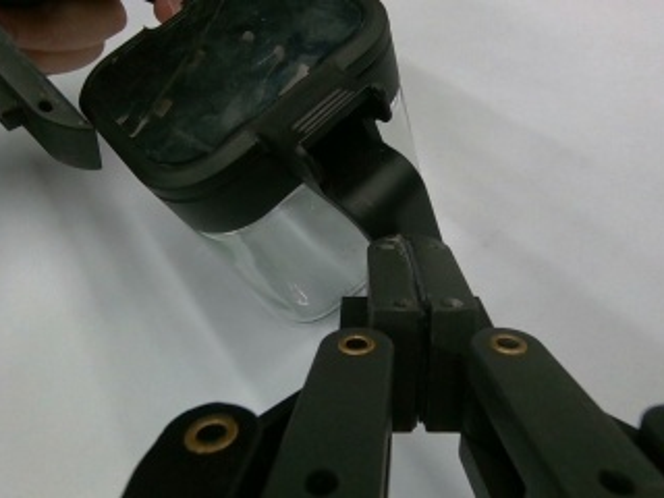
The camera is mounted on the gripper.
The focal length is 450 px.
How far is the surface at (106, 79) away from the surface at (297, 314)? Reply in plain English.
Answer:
Between the surface at (106, 79) and the surface at (297, 314), the distance is 9.4 cm.
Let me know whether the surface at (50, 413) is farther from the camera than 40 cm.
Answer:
nope
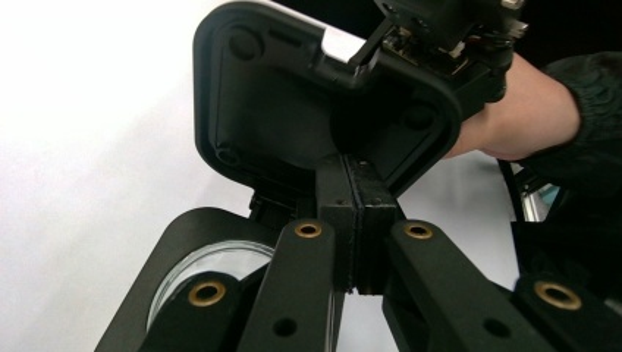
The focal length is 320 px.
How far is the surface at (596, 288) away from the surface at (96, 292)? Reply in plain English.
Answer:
Between the surface at (596, 288) and the surface at (96, 292), the distance is 39.7 cm.
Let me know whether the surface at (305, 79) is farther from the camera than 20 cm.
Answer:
nope
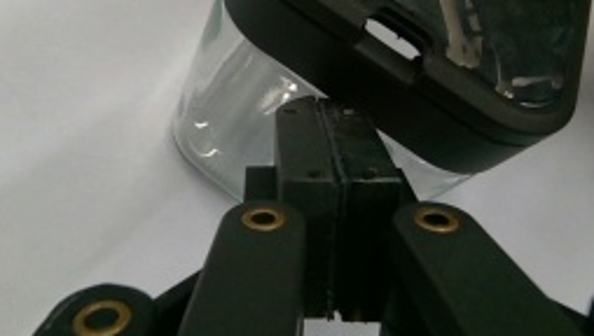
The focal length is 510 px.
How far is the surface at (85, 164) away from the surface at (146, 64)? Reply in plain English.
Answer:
Between the surface at (85, 164) and the surface at (146, 64), the distance is 4.2 cm.
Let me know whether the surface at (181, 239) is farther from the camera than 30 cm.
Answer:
nope
